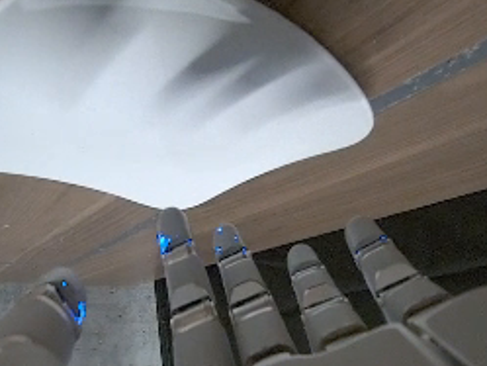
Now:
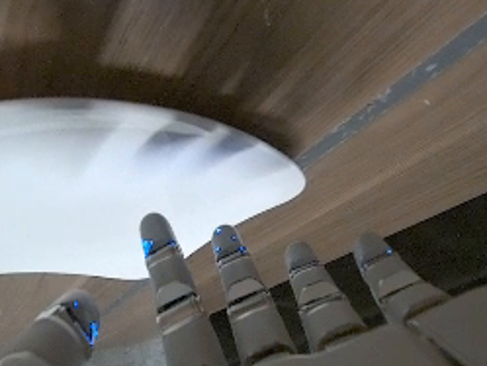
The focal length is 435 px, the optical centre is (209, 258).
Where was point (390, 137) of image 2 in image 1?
[453, 101]
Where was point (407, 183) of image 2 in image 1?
[446, 156]
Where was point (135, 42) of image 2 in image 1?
out of view
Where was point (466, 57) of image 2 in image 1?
out of view
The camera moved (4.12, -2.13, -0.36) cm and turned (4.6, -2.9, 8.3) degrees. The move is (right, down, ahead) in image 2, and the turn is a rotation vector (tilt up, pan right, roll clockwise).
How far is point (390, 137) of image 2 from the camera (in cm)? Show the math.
Same point in image 1: (453, 101)
Lens distortion: small, but non-square pixels can throw off triangulation
Estimated depth ≈ 28.8 cm
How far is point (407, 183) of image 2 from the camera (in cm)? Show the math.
Same point in image 1: (446, 156)
Lens distortion: small, but non-square pixels can throw off triangulation
Estimated depth ≈ 37.5 cm
